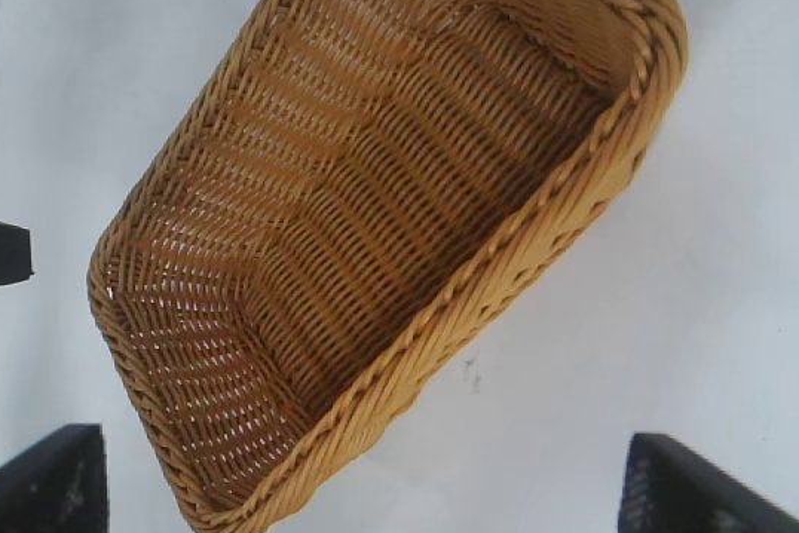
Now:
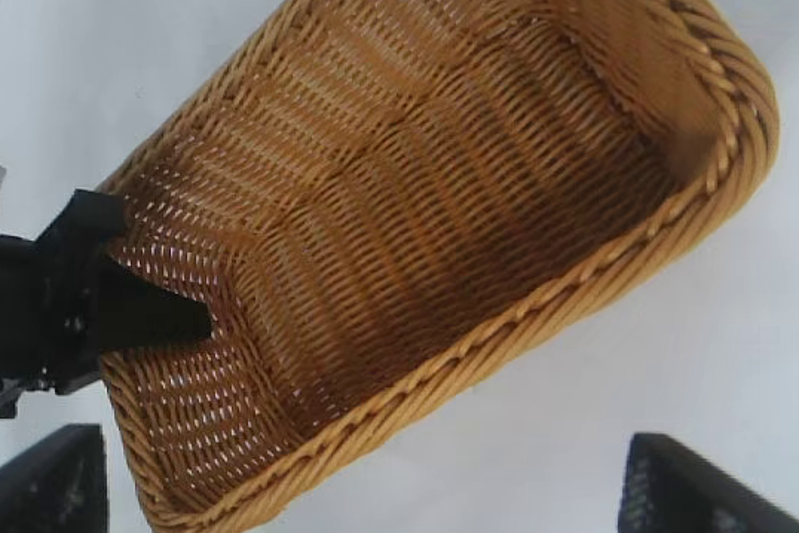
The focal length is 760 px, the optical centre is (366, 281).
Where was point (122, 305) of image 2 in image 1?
moved
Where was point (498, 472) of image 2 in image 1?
[496, 473]
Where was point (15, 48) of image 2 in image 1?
[16, 50]
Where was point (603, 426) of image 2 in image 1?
[600, 427]
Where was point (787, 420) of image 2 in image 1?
[783, 421]
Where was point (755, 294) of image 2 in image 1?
[750, 295]
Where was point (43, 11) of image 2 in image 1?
[44, 13]
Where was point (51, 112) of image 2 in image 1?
[51, 114]
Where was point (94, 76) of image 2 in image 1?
[94, 78]
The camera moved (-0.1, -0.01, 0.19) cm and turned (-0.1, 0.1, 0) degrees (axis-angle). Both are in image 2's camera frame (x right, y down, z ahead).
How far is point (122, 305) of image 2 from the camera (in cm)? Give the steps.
Match in image 1: it moved, so can't triangulate
Depth ~ 32.7 cm
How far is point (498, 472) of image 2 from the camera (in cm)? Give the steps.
Match in image 1: (496, 473)
Lens distortion: small
With the camera's turn undone = (496, 473) rotated by (0.1, -0.1, 0) degrees = (495, 472)
Disparity in x = 495 - 498 = -3 px, too small to triangulate
Depth ~ 33.2 cm
